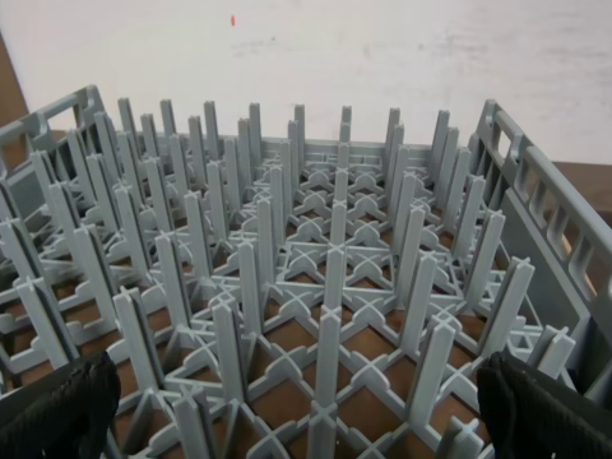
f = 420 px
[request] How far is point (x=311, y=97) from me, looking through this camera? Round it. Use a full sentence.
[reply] The camera is separated from point (x=311, y=97) by 57cm.
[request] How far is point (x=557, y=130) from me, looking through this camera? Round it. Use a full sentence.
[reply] The camera is separated from point (x=557, y=130) by 55cm.
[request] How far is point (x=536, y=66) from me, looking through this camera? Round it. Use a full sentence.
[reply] The camera is separated from point (x=536, y=66) by 51cm.
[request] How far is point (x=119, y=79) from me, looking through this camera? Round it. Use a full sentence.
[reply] The camera is separated from point (x=119, y=79) by 59cm.
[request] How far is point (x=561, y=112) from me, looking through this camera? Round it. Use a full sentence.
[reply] The camera is separated from point (x=561, y=112) by 54cm.
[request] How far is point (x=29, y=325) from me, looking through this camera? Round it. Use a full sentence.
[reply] The camera is separated from point (x=29, y=325) by 30cm.
